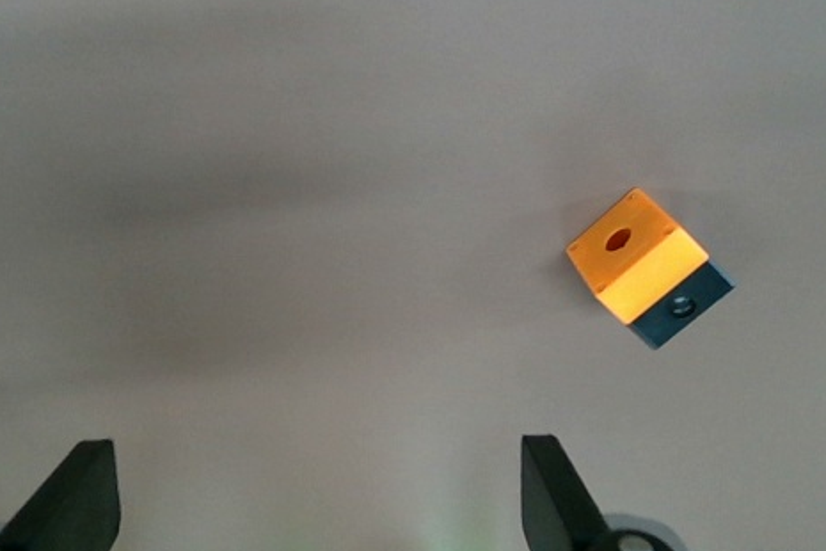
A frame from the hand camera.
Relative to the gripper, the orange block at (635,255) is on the right.
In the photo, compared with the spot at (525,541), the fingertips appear higher.
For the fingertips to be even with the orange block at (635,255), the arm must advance 29.2 cm.
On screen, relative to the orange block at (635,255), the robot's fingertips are lower.
